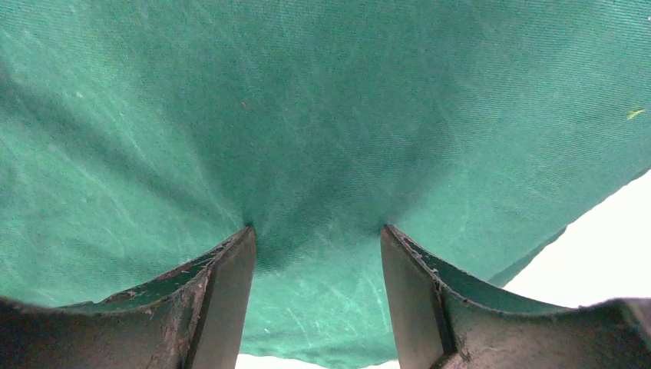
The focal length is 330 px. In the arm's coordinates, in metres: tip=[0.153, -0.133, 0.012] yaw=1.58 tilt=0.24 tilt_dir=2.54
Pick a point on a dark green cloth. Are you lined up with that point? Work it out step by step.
Dark green cloth: at (312, 119)
Spot straight below the gripper: (316, 230)
Error right in the picture ≈ 0.000 m
Error up in the picture ≈ 0.055 m
Picture right, in the arm's axes = (cos(yaw), sin(yaw)) = (cos(1.58), sin(1.58)) = (-0.009, 1.000)
Picture up, in the arm's axes = (-sin(yaw), cos(yaw)) = (-1.000, -0.009)
Move = error right × picture right + error up × picture up = 0.000 × (-0.009, 1.000) + 0.055 × (-1.000, -0.009) = (-0.055, 0.000) m
New position = tip + move = (0.153, -0.133) + (-0.055, 0.000) = (0.098, -0.133) m
Length of the move = √((-0.055)² + 0.000²) = 0.055 m
Lined up (within 0.02 m)? 0.055 ≥ 0.02, so no
